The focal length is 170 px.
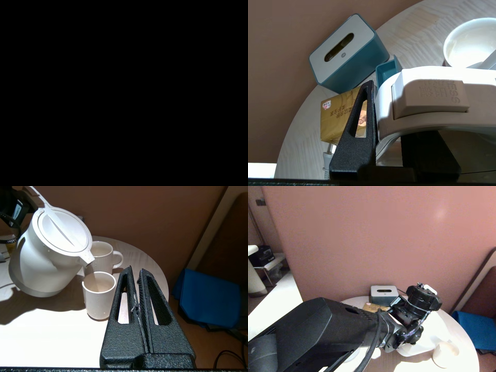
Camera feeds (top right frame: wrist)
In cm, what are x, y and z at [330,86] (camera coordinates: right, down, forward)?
(-9.6, -1.4, 39.0)

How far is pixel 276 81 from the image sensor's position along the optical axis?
0.447 m

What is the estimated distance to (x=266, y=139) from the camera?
0.570 metres

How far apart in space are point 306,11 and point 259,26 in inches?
3.93

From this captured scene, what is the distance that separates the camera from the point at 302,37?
0.404 meters

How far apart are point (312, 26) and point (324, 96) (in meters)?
0.197

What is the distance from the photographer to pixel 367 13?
44.6 centimetres

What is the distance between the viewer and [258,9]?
1.069 ft

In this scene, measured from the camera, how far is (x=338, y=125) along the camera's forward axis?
34.2 centimetres

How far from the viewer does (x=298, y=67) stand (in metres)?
0.451

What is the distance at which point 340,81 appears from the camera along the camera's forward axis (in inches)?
15.49

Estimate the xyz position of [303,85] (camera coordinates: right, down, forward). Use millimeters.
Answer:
(-205, -21, 499)

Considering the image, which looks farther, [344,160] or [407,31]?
[407,31]

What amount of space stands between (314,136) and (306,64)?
198 mm

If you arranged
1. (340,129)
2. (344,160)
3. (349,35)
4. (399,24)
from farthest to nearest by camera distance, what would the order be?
(399,24) → (349,35) → (340,129) → (344,160)

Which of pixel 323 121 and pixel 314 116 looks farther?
pixel 314 116

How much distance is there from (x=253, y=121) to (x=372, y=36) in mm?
430

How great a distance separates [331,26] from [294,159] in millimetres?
374

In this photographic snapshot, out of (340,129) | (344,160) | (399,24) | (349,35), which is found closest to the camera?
(344,160)

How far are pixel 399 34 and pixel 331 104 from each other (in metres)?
0.252

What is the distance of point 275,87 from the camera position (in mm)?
457

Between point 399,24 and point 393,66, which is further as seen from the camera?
point 399,24

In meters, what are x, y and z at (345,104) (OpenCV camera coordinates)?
(-0.055, 0.025, 0.351)
